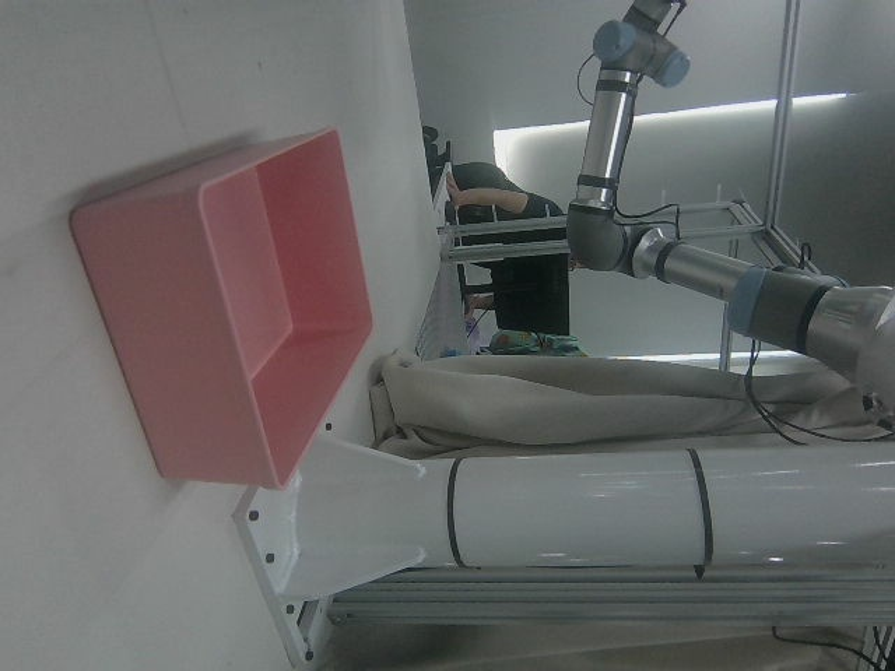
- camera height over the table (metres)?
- It's 0.32 metres up.
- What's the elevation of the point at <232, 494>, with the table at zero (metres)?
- Its height is 0.00 metres.
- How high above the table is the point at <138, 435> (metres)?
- It's 0.00 metres up.
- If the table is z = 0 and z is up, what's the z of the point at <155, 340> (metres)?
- Its height is 0.04 metres.
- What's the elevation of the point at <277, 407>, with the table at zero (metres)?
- Its height is 0.05 metres.
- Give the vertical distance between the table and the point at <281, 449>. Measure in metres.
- It's 0.08 metres up.
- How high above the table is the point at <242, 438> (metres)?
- Its height is 0.08 metres.
